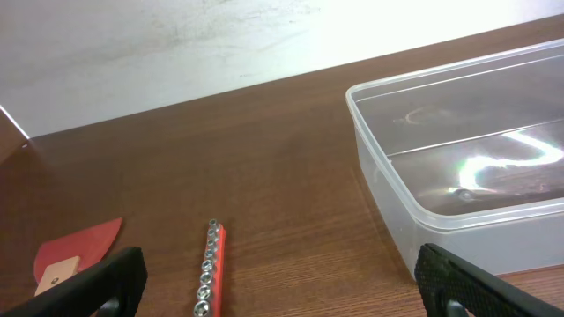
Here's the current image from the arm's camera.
Are my finger tips less than 20 cm off from the container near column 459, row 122? no
